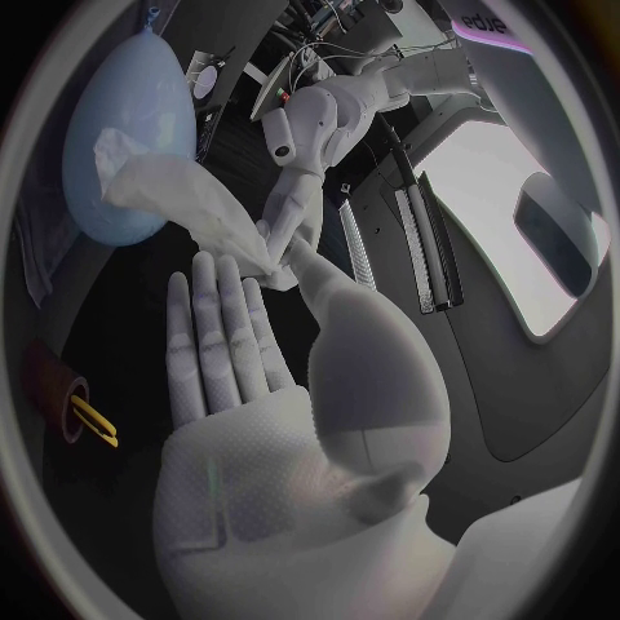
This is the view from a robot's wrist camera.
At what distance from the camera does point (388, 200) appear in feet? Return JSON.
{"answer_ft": 6.4}
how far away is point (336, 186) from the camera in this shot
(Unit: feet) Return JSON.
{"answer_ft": 8.9}
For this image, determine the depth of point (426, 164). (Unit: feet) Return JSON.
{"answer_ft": 4.8}
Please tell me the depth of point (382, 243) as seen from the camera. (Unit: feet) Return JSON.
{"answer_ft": 6.3}
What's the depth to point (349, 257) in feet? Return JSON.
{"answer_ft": 7.8}
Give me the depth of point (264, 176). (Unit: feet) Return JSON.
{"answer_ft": 4.8}
